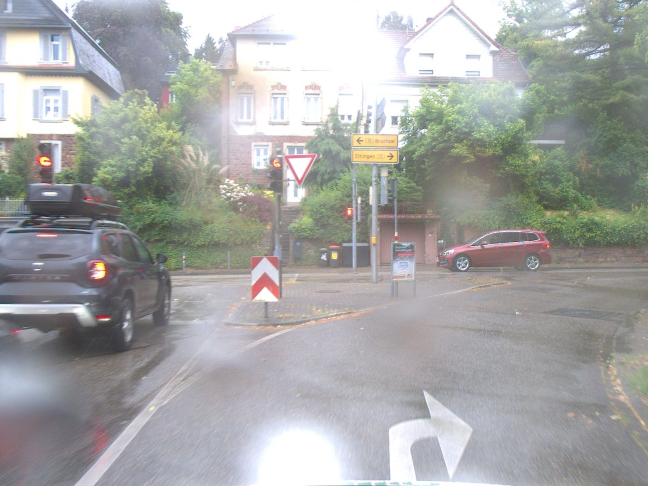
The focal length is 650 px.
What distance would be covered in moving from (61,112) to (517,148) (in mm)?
27480

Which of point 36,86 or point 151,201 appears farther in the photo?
point 36,86

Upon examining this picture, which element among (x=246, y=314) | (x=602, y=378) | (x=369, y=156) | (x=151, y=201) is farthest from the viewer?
(x=151, y=201)

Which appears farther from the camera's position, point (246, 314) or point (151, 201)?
point (151, 201)

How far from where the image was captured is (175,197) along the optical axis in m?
35.0

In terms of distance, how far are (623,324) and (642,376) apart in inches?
211

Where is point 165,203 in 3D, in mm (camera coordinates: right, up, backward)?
(-8414, 1985, -35247)

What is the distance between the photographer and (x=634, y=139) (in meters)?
38.1

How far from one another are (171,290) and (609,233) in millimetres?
27542

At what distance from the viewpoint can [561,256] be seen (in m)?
33.1

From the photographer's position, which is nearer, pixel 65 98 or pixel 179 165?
pixel 179 165

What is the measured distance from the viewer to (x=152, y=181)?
34.5 m

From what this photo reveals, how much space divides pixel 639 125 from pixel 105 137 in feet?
104

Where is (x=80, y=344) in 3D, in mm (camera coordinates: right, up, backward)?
(-3009, -1200, -8259)

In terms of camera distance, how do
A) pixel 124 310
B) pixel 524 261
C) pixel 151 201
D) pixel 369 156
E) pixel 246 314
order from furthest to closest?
pixel 151 201 → pixel 524 261 → pixel 369 156 → pixel 246 314 → pixel 124 310

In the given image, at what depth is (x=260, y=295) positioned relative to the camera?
11.6 meters

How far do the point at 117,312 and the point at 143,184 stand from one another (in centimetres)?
2749

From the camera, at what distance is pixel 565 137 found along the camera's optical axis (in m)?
42.3

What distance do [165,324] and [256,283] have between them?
5.53 feet

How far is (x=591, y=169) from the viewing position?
37019mm

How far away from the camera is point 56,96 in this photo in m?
41.4

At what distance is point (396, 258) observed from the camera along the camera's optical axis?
15.7 metres

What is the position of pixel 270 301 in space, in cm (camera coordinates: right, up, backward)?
(-114, -119, -1400)
